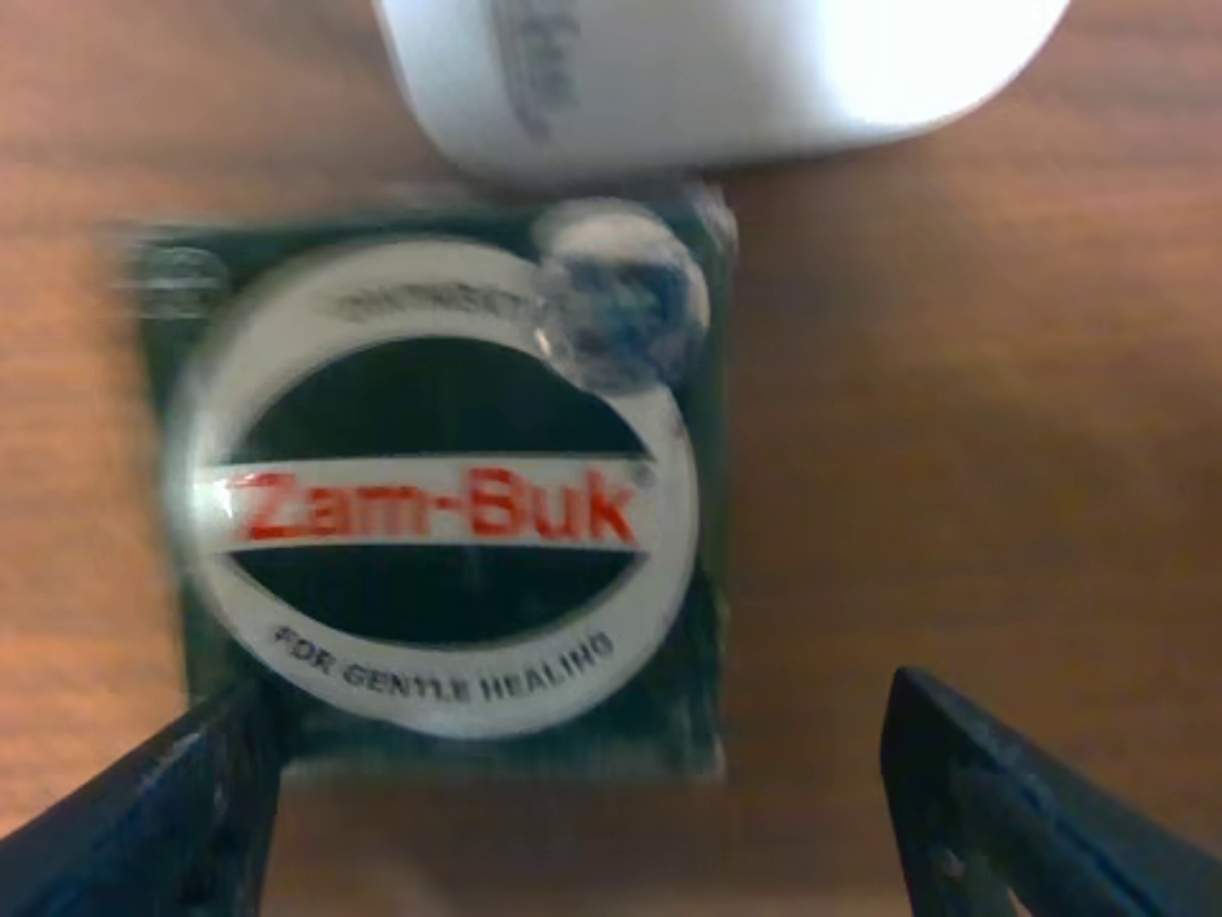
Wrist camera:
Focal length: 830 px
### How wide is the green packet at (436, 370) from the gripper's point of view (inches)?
Roughly 2.5 inches.

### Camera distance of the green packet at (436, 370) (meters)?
Roughly 0.089 meters.

